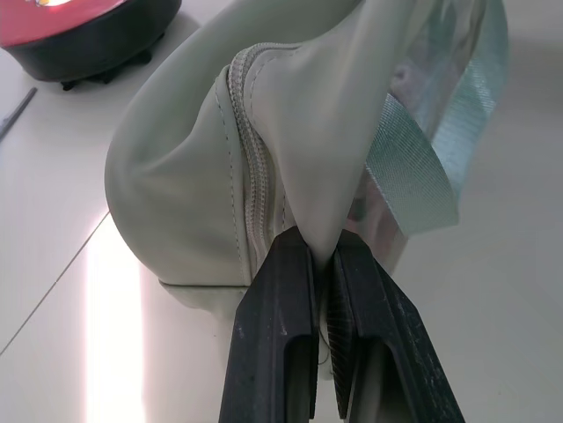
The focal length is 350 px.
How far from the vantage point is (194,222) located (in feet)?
0.37

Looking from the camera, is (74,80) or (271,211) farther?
(74,80)

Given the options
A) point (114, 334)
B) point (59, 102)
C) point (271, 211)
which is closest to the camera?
point (271, 211)

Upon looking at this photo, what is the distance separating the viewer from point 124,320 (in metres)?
0.23

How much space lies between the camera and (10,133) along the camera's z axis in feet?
1.21

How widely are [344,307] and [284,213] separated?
0.04 m

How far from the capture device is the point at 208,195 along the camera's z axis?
0.11 m

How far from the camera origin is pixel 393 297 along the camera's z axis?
0.07 metres

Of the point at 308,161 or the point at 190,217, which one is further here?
the point at 190,217

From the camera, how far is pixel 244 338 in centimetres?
6.1

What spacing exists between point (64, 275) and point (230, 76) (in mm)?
239

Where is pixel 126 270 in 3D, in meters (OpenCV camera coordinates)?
(-0.113, 0.041, 0.249)

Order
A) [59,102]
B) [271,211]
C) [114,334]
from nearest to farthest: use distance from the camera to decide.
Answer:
[271,211]
[114,334]
[59,102]

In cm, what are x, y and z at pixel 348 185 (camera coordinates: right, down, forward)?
(1.4, -0.6, 7.3)

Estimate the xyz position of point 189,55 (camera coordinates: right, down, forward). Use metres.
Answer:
(-0.031, -0.053, 0.114)

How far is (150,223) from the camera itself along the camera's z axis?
0.12m

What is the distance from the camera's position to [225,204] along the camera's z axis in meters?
0.11

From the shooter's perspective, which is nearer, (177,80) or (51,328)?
(177,80)

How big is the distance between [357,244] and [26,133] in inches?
16.42

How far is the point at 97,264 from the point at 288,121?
235mm

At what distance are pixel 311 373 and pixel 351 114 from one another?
5.2cm

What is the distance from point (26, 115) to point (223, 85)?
40.0cm

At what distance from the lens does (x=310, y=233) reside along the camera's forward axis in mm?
78
